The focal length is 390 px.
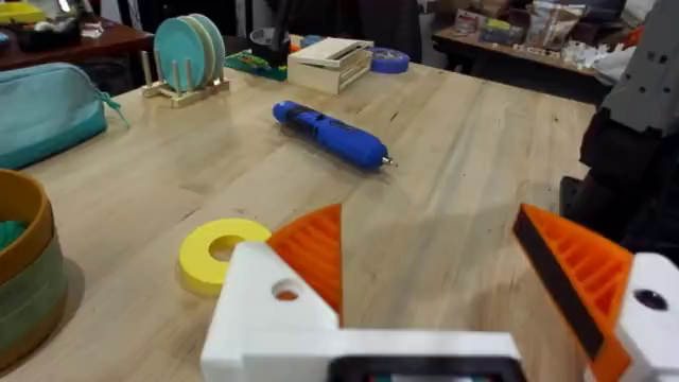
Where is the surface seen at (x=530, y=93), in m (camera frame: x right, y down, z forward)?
(0.415, -0.216, 0.825)

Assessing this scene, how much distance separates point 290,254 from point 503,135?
59.4cm

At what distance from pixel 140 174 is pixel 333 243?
0.402m

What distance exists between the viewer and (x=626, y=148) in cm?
35.5

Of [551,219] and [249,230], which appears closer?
[551,219]

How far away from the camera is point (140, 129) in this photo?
1.888 feet

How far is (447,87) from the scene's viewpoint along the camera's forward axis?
818 mm

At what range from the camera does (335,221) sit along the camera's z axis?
0.175 meters

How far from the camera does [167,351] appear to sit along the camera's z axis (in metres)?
0.296

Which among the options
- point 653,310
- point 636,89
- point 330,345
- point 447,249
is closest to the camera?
point 330,345

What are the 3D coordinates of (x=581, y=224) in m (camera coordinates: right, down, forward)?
(0.274, 0.033, 0.432)

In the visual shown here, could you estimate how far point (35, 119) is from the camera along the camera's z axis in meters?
0.476

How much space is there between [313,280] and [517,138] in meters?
0.607

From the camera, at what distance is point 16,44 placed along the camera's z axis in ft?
3.771

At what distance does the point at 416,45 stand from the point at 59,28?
1.222 metres

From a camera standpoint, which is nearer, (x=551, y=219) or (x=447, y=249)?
(x=551, y=219)

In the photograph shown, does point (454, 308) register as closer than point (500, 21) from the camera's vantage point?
Yes

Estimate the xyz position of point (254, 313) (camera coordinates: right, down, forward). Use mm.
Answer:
(-26, 37, 121)

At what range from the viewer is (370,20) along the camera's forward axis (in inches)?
59.70

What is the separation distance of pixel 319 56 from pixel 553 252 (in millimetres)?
652

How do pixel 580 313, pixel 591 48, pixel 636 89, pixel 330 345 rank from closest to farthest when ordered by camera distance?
pixel 330 345 → pixel 580 313 → pixel 636 89 → pixel 591 48

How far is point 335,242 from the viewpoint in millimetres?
166

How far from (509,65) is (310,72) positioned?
3.914 ft
